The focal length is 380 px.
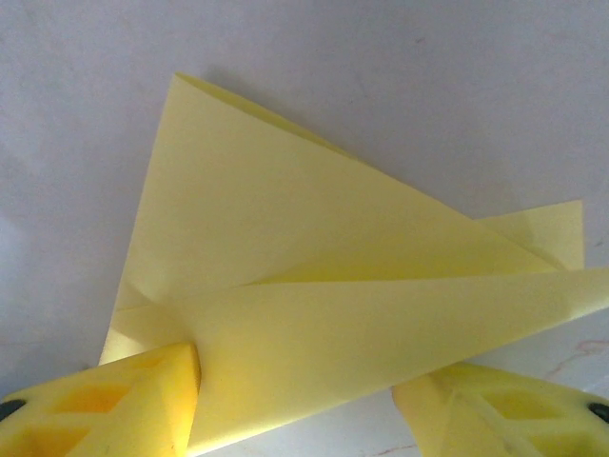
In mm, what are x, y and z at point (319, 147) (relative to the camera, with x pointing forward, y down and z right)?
(62, -13, 3)

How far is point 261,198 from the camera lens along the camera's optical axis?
68mm

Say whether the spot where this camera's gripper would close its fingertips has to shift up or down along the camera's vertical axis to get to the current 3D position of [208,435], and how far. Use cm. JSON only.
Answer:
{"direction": "down", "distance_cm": 2.0}

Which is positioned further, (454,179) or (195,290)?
(195,290)

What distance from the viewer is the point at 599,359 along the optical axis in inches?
2.84

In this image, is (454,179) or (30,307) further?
(30,307)

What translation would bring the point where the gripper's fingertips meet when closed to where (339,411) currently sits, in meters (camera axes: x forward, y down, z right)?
(0.003, 0.014, 0.008)

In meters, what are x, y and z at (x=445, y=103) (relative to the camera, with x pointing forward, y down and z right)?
(0.055, -0.018, 0.021)

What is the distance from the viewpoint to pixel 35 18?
0.061m

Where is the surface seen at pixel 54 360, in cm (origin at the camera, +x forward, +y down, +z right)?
(11.2, 4.0, -7.5)

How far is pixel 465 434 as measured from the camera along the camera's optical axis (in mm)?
66

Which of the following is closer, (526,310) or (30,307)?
(526,310)

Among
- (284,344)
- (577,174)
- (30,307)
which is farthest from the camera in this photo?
(30,307)

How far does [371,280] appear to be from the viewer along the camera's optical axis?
0.234 ft

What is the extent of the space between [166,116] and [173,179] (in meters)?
0.012

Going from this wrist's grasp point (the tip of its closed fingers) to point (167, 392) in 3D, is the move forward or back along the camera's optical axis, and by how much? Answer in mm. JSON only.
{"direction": "back", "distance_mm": 19}

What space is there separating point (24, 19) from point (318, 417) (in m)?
0.106

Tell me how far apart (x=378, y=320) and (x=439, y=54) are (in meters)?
0.046

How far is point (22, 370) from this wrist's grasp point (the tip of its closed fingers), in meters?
0.096

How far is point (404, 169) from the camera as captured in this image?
0.200ft

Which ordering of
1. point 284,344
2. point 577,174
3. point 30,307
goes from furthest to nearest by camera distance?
1. point 30,307
2. point 284,344
3. point 577,174

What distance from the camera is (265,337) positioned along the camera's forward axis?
0.264 ft

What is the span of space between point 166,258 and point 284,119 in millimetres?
40

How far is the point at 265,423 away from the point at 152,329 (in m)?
0.035

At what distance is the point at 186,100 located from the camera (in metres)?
0.062

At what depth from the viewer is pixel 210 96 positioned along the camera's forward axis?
6.1cm
